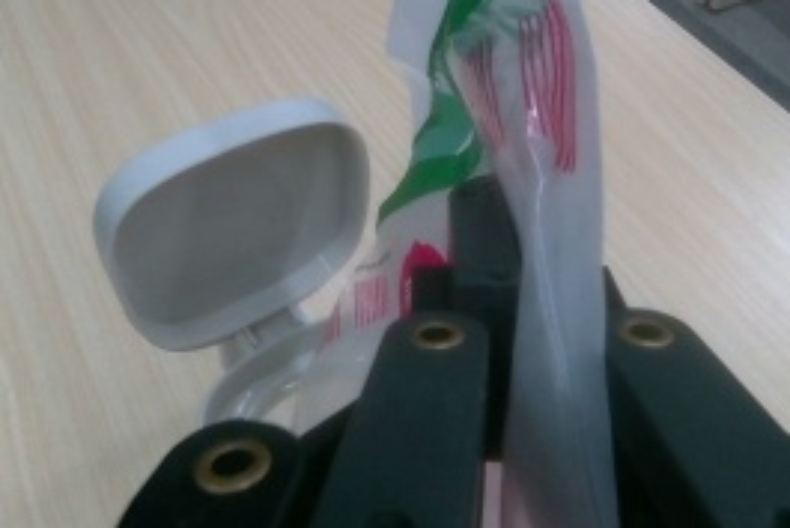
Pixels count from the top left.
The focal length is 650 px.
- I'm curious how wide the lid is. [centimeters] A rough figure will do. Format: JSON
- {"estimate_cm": 7}
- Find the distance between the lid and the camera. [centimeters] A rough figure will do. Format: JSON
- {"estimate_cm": 17}
